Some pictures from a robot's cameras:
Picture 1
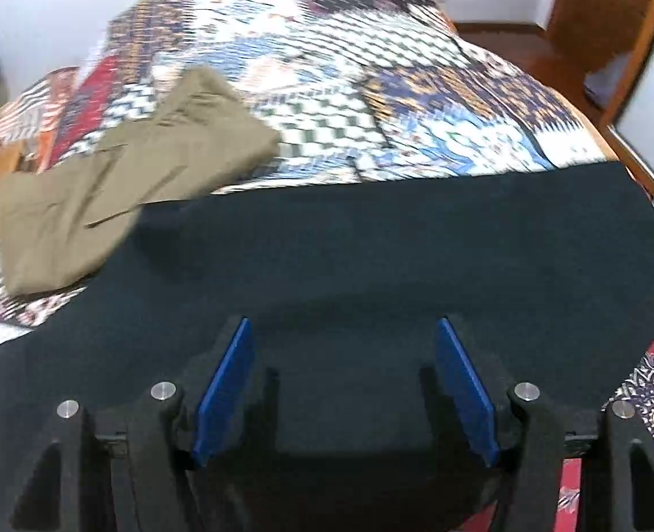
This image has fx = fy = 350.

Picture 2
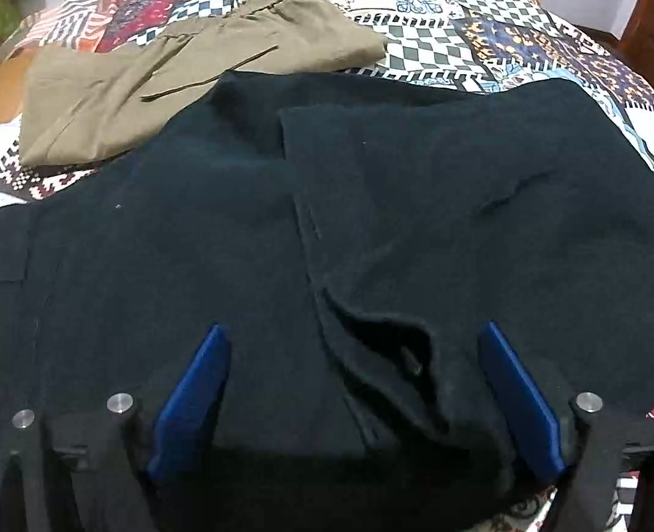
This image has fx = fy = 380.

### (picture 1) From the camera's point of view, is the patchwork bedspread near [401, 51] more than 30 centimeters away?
Yes

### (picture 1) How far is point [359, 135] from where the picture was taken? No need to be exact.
32 centimeters

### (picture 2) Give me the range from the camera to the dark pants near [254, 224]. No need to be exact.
15 centimeters

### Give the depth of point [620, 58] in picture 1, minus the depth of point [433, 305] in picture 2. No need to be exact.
94 centimeters

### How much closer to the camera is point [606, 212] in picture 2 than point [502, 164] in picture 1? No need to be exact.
16 centimeters

